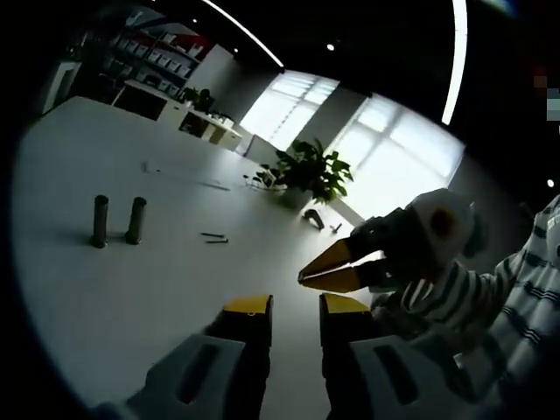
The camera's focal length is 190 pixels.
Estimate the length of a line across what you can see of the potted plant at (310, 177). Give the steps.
Actual size ~ 39.0 cm
Opposite edges: (276, 152), (336, 196)
Size in pixels = sqrt((336 - 276)**2 + (196 - 152)**2) = 74 px
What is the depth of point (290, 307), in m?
0.299
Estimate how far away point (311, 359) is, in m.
0.214
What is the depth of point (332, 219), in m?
1.402
